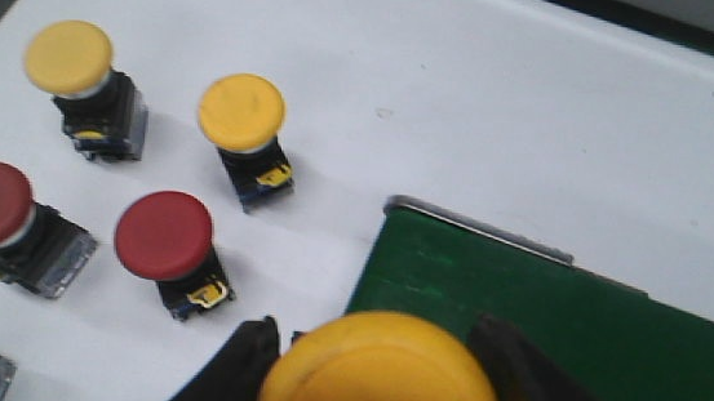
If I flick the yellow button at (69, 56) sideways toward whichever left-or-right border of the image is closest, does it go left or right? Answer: left
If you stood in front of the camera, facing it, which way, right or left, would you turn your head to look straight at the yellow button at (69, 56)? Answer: right
